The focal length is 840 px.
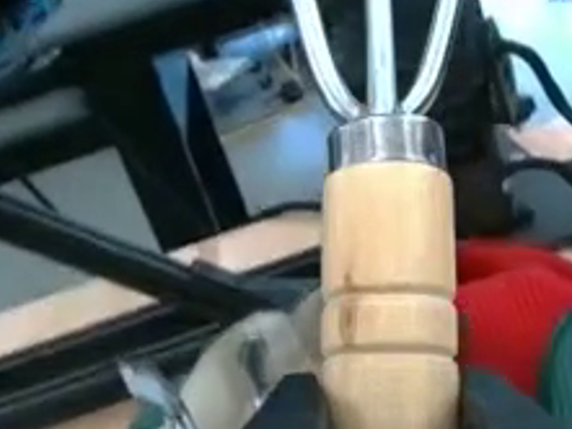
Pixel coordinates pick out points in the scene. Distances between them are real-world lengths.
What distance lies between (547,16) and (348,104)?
383.9 centimetres

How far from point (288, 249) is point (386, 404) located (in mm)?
503

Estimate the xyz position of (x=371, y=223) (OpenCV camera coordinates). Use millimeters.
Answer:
(10, 1, 102)

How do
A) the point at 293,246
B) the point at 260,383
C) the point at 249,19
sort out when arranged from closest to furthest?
the point at 260,383 < the point at 293,246 < the point at 249,19

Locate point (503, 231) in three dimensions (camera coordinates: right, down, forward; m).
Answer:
(0.125, 0.010, 0.482)

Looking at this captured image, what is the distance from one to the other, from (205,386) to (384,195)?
0.421 feet

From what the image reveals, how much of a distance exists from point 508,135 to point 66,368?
1.150 feet

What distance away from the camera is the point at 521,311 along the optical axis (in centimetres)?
17.4

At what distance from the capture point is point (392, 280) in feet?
0.33

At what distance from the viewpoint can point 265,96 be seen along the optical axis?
12.701 feet

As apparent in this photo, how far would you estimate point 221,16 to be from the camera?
0.90 metres

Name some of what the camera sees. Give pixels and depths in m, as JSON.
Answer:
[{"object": "hand rake", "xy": [376, 285], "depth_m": 0.100}]

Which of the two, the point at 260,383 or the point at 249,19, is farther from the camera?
the point at 249,19

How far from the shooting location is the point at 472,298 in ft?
0.59

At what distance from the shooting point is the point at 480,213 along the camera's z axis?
1.572 feet

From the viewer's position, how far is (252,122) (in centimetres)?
365.4

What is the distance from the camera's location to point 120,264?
1.505 feet

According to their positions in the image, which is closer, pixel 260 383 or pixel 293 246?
pixel 260 383
